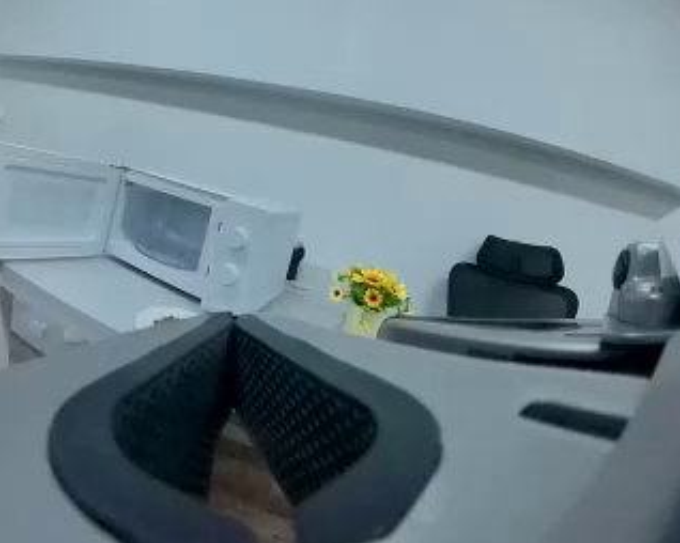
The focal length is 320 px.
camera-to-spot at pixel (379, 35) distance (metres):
1.17
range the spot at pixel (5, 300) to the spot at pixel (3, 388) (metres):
0.83
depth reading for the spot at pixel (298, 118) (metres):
1.38
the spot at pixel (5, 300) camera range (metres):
0.52
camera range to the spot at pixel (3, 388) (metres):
0.05
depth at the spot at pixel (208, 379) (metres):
0.10
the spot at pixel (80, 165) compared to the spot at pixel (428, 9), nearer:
spot at pixel (80, 165)
